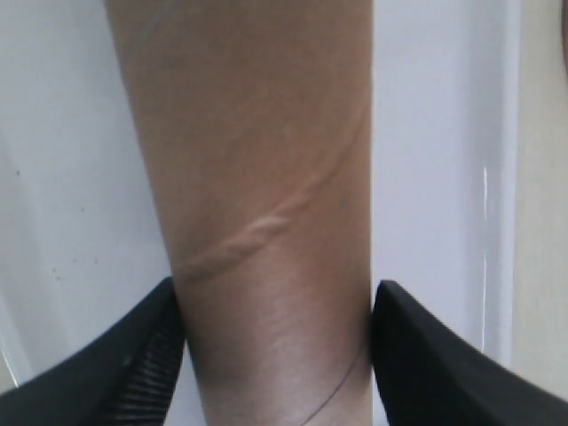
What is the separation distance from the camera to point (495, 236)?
200 mm

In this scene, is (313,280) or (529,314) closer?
(313,280)

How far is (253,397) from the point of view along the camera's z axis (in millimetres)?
66

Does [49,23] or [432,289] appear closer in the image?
[49,23]

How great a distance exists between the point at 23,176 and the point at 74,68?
1.50 inches

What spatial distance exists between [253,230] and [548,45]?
0.554 feet

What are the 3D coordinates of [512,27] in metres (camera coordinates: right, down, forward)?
(0.092, -0.067, 0.177)

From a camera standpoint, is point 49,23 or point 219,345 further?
point 49,23

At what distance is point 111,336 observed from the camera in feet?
0.279

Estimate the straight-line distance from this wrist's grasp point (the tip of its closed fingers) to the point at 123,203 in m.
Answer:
0.070

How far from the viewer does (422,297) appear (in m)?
0.201

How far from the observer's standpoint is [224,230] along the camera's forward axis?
86mm

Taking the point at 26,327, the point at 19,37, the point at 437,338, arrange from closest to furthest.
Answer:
the point at 437,338 → the point at 19,37 → the point at 26,327

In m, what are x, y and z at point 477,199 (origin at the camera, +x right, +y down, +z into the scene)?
(0.086, 0.002, 0.194)

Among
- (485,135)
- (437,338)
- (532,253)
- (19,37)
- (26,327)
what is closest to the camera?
(437,338)

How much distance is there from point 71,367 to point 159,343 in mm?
21

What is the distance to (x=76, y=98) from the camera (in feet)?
0.460

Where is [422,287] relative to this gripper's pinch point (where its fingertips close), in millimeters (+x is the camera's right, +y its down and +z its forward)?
(64, 10, 79)

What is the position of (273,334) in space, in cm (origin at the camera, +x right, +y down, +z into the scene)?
(-0.2, 2.8, 8.7)

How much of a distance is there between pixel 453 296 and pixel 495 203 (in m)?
0.047

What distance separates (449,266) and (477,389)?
138 mm

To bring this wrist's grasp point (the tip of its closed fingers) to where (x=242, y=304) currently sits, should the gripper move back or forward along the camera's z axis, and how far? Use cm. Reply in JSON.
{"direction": "back", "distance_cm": 2.8}

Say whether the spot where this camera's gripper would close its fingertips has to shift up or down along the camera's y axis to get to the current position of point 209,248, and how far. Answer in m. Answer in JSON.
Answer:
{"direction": "up", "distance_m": 0.021}

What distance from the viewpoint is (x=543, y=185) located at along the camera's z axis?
0.204 m

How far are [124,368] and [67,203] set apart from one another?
8.9 centimetres

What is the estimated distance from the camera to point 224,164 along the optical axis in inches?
3.20

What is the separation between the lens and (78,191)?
0.483 feet
